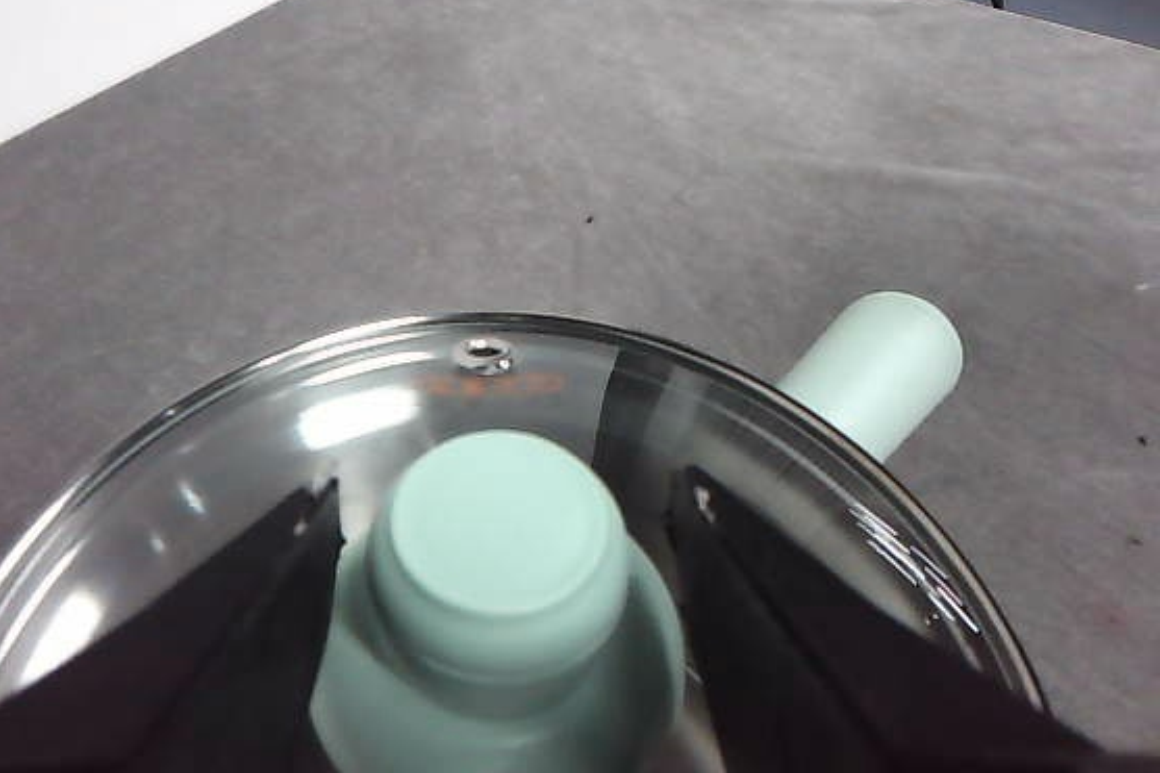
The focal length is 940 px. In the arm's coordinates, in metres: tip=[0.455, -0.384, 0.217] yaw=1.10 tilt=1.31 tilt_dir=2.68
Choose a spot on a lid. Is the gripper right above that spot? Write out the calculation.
Lid: pixel (246, 484)
Where the gripper would land: (517, 501)
Gap right in the picture ≈ -0.052 m
Gap up in the picture ≈ 0.039 m
Picture right, in the arm's axes = (cos(yaw), sin(yaw)) = (cos(1.10), sin(1.10)) = (0.454, 0.891)
Picture up, in the arm's axes = (-sin(yaw), cos(yaw)) = (-0.891, 0.454)
Move = gap right · picture right + gap up · picture up = -0.052 · (0.454, 0.891) + 0.039 · (-0.891, 0.454) = (-0.058, -0.029) m
Goal = tip + move = (0.455, -0.384) + (-0.058, -0.029) = (0.397, -0.413) m
Distance to move = √((-0.058)² + (-0.029)²) = 0.065 m
Lined up (within 0.02 m)? 0.065 ≥ 0.02, so no
